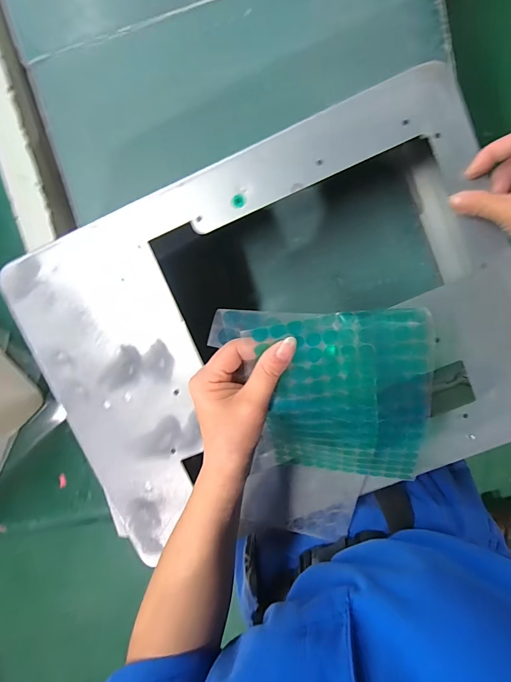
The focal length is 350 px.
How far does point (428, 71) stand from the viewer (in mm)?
283

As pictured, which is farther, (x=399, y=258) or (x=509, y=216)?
(x=399, y=258)

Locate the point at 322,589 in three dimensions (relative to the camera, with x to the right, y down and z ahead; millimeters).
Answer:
(47, 169, 239)

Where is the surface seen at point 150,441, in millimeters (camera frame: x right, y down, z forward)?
(-104, 102, 369)

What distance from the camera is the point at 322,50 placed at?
42.3 cm

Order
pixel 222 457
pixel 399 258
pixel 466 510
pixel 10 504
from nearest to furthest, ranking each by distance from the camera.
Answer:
pixel 222 457 → pixel 466 510 → pixel 399 258 → pixel 10 504

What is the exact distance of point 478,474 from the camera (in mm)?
1202

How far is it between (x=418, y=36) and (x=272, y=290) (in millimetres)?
340

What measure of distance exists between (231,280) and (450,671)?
1.381 feet

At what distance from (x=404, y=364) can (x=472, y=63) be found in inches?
55.24

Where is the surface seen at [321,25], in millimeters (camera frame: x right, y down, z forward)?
(80, -376, 416)

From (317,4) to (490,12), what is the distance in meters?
1.075

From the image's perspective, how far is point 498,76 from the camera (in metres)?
1.081

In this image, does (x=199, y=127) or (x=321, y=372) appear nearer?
(x=321, y=372)

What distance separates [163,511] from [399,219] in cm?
42.9

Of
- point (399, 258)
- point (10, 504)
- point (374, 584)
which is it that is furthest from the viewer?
point (10, 504)

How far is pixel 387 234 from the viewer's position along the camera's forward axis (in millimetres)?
431

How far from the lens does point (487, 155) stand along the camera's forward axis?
0.896 ft

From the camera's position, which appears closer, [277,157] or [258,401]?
[258,401]

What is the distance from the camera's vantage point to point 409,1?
390 millimetres

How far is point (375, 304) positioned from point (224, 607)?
358mm

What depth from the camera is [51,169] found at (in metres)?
0.489

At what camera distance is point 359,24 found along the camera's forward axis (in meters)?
0.408
